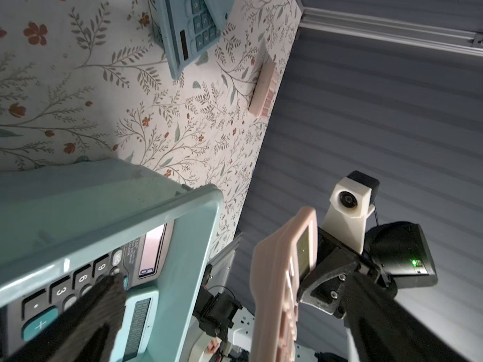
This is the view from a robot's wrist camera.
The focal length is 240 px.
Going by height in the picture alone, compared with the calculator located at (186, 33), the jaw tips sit lower.
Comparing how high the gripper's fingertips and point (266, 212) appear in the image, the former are lower.
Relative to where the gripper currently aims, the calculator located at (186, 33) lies 0.054 m left and 0.081 m up.
